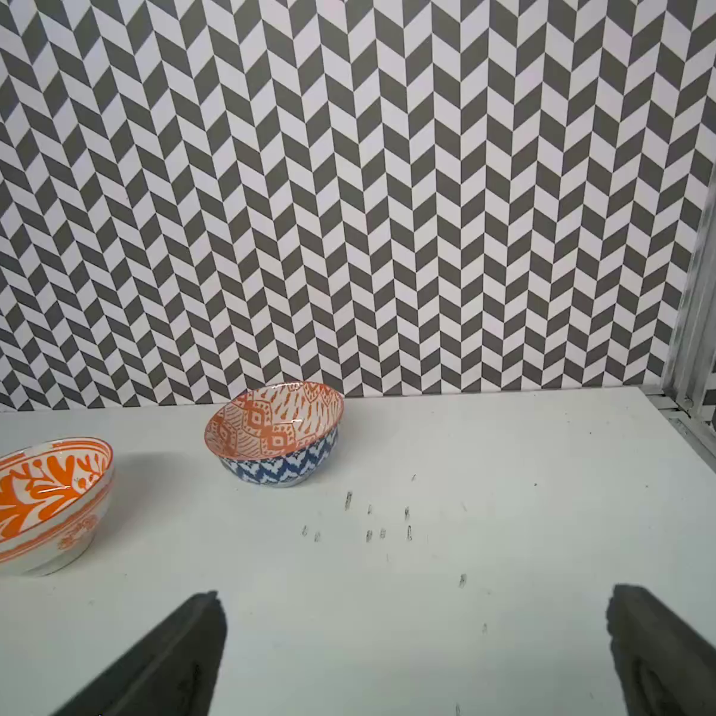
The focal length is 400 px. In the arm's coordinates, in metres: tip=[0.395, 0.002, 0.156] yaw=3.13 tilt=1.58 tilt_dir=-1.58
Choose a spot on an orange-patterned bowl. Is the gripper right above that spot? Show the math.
Orange-patterned bowl: at (6, 508)
Going straight down, the gripper lands: below the picture
Offset right in the picture ≈ -0.311 m
Offset up in the picture ≈ 0.167 m
Picture right, in the arm's axes = (cos(yaw), sin(yaw)) = (cos(3.13), sin(3.13)) = (-1.000, 0.012)
Picture up, in the arm's axes = (-sin(yaw), cos(yaw)) = (-0.012, -1.000)
Move = offset right · picture right + offset up · picture up = -0.311 · (-1.000, 0.012) + 0.167 · (-0.012, -1.000) = (0.309, -0.171) m
Goal = tip + move = (0.395, 0.002) + (0.309, -0.171) = (0.704, -0.169) m
Length of the move = √(0.309² + (-0.171)²) = 0.353 m
Lined up (within 0.02 m)? 0.353 ≥ 0.02, so no
